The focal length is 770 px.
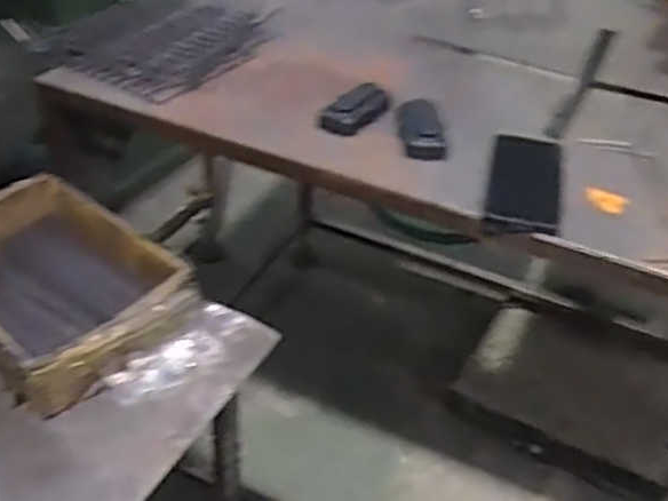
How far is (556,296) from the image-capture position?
1.779m

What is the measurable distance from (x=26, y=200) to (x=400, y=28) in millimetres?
652

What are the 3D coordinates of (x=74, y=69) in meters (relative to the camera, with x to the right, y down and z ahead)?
(-0.335, -0.234, 0.991)

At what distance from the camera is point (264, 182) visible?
2.175 metres

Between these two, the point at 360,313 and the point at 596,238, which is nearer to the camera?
the point at 596,238

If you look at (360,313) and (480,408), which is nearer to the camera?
(480,408)

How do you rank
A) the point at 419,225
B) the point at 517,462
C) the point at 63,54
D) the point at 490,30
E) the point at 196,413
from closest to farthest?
the point at 196,413
the point at 63,54
the point at 490,30
the point at 517,462
the point at 419,225

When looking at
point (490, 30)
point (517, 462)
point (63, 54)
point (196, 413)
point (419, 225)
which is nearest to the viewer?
point (196, 413)

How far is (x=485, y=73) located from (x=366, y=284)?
0.910 metres

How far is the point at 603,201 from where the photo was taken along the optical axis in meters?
0.813

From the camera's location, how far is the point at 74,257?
77.8cm

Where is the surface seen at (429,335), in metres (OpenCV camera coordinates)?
(0.233, 0.208, 1.898)

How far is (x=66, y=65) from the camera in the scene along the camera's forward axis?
99.0 centimetres

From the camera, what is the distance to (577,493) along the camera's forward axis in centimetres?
145.4

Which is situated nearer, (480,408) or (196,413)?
(196,413)

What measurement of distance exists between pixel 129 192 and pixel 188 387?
1833 mm

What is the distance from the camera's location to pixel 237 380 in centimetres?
73.3

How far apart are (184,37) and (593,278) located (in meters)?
1.135

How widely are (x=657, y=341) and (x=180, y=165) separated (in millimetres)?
1363

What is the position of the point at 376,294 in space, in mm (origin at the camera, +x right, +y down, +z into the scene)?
(107, 110, 1931)

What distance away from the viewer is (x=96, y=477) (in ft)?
2.058

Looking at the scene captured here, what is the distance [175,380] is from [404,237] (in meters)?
1.265

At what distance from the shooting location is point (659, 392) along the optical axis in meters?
1.623
